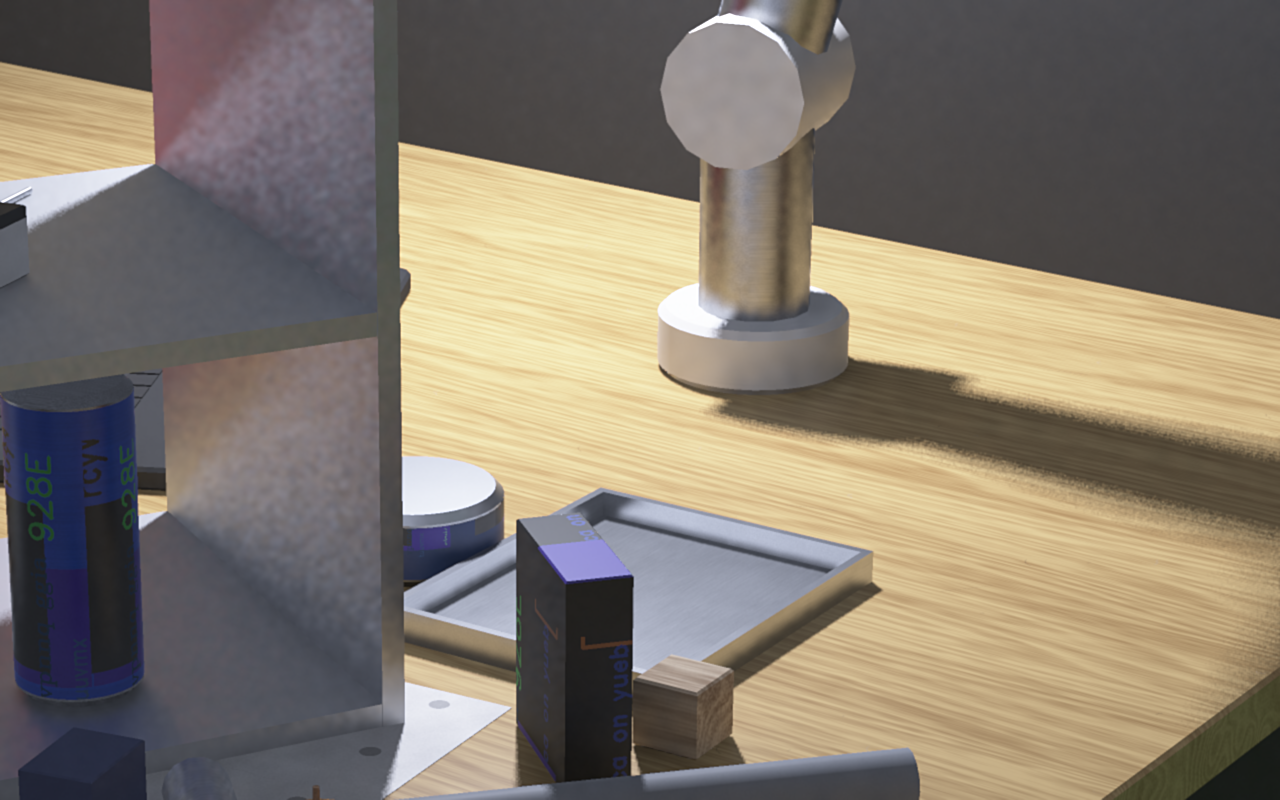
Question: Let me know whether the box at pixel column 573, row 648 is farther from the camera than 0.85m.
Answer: Yes.

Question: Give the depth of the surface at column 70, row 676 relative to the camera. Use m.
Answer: The estimated depth of the surface at column 70, row 676 from the camera is 1.4m.

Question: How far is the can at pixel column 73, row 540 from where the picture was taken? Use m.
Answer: The can at pixel column 73, row 540 lies at roughly 1.4m from the camera.

